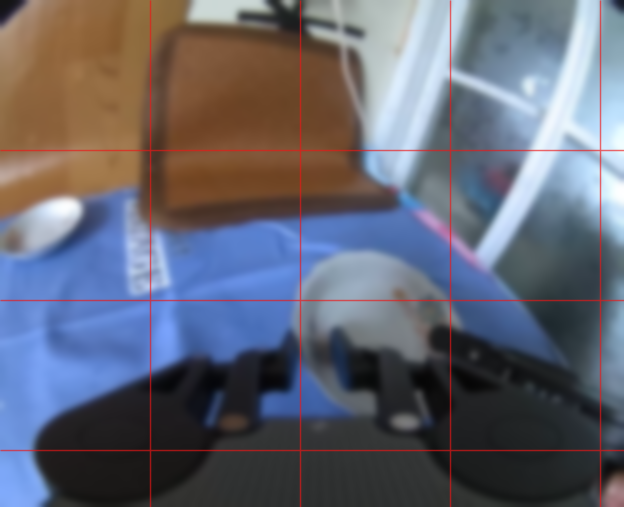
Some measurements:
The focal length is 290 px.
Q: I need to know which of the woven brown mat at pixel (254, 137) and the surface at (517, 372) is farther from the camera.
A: The woven brown mat at pixel (254, 137)
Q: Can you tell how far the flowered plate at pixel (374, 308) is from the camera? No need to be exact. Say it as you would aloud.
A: Eighteen centimetres
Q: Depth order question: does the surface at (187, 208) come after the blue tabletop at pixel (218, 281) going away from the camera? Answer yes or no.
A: Yes
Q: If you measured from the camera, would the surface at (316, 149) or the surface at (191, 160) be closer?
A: The surface at (191, 160)
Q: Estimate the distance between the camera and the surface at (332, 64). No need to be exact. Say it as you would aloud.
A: Thirty-eight centimetres
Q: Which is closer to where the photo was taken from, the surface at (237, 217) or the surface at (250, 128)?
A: The surface at (237, 217)
